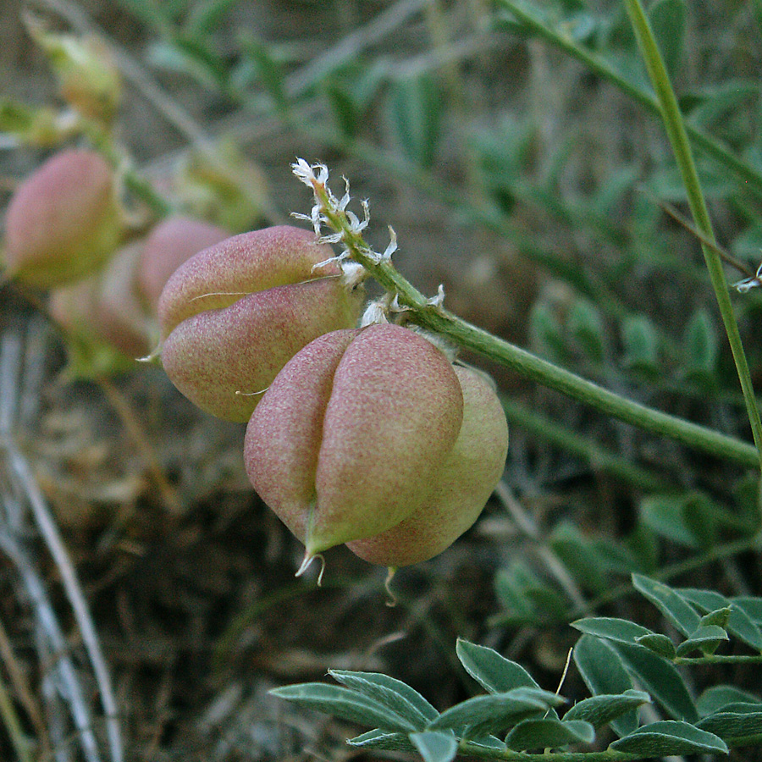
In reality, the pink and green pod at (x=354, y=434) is 2.0 cm wide.
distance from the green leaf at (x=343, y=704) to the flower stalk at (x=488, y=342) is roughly 3.7 cm
